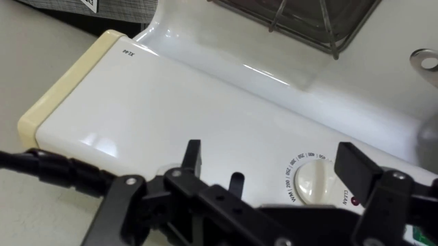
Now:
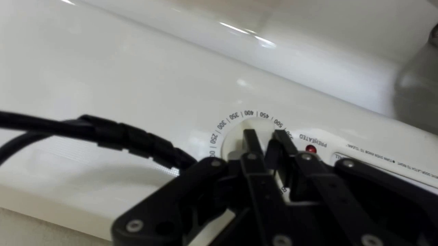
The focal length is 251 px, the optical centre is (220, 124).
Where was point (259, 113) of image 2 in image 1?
[318, 155]
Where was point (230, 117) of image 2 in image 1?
[298, 156]
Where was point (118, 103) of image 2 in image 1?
[224, 142]
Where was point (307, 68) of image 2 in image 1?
[344, 118]
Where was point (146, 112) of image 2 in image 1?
[242, 150]
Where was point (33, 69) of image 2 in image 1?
[171, 115]
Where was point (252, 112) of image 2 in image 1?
[313, 154]
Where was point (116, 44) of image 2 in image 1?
[220, 100]
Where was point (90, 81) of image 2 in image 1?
[206, 125]
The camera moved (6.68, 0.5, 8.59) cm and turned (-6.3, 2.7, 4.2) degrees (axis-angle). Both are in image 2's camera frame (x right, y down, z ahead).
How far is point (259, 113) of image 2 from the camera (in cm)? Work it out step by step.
Same point in image 1: (318, 155)
Lens distortion: small
Without the rotation = (318, 155) rotated by (6.3, -2.7, -4.2) degrees = (305, 120)
Parallax in x = 305 - 259 = 46 px
Pixels from centre = 305 - 220 = 85 px
Depth = (focal length * move right - pixels from centre * move ahead) / parallax = (251 * 6.68 - 85 * 8.59) / 46 = (1676.68 - 730.15) / 46 = 946.53 / 46 = 20.6 cm
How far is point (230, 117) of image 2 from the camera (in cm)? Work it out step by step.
Same point in image 1: (298, 156)
Lens distortion: small
Without the rotation = (298, 156) rotated by (6.3, -2.7, -4.2) degrees = (286, 123)
Parallax in x = 286 - 230 = 56 px
Pixels from centre = 286 - 220 = 66 px
Depth = (focal length * move right - pixels from centre * move ahead) / parallax = (251 * 6.68 - 66 * 8.59) / 56 = (1676.68 - 566.94) / 56 = 1109.74 / 56 = 19.8 cm
